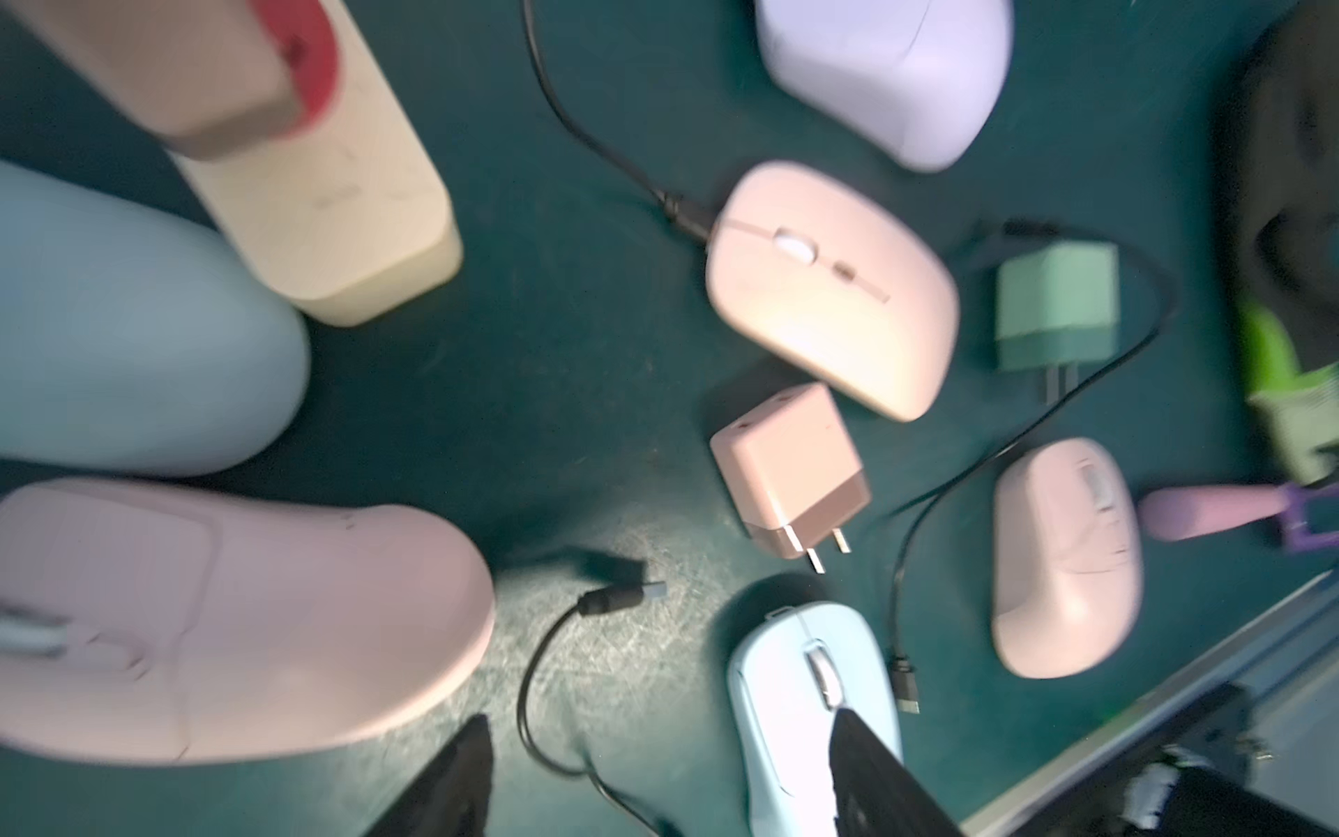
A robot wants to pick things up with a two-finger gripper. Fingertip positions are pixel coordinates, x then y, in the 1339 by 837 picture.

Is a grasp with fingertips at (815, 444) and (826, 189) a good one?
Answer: No

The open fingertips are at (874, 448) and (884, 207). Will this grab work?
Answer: Yes

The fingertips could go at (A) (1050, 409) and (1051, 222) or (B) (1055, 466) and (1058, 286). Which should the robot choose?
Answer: A

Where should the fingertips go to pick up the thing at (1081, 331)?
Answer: [[1013, 398], [1047, 225]]

